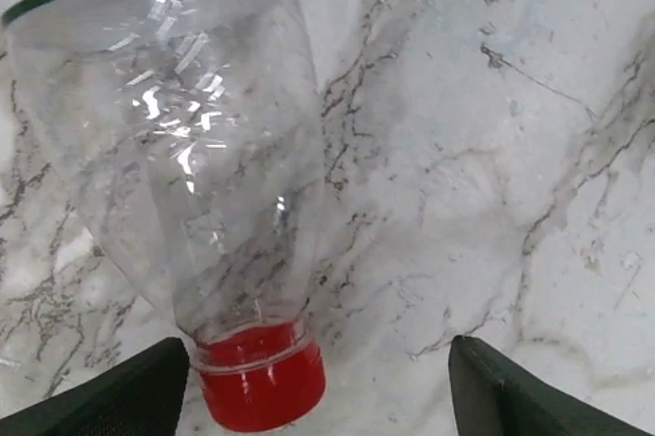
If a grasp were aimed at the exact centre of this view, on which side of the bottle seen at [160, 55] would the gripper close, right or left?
right
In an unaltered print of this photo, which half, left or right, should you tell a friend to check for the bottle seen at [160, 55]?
left
